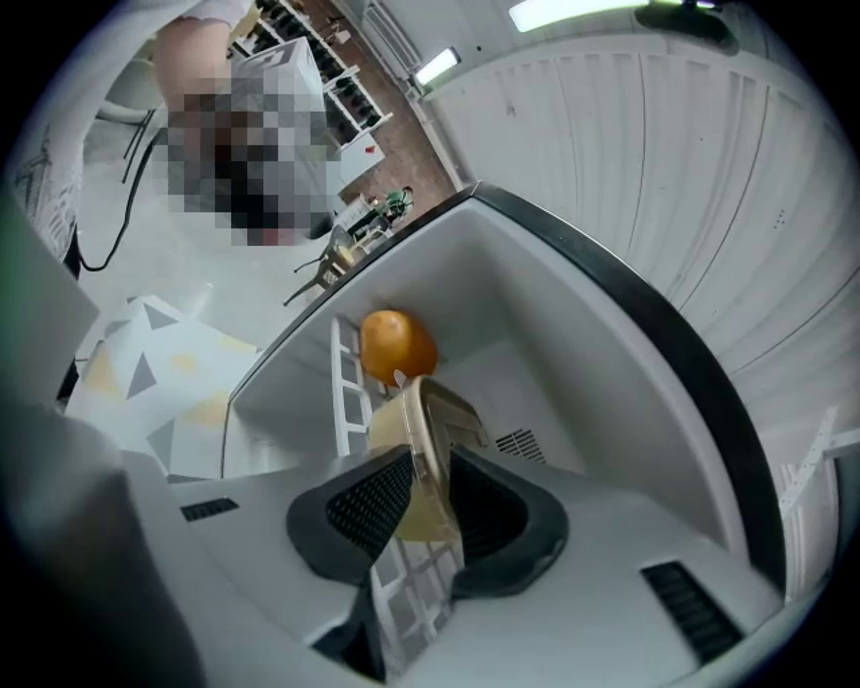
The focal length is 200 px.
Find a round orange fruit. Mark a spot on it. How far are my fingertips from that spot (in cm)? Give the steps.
Where the fingertips would meet: at (418, 439), depth: about 10.7 cm
Round orange fruit: at (397, 346), depth: about 16.1 cm
Forward = object depth - fingertip depth = 16.1 - 10.7 = 5.4 cm
Right of the fingertips: about -2.1 cm
Down from the fingertips: about -5.2 cm
Distance = sqrt(forward^2 + right^2 + down^2) = sqrt(5.4^2 + (-2.1)^2 + (-5.2)^2) = 7.8 cm
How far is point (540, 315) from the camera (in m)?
0.129
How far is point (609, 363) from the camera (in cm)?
7.5
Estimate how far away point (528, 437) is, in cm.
23.1
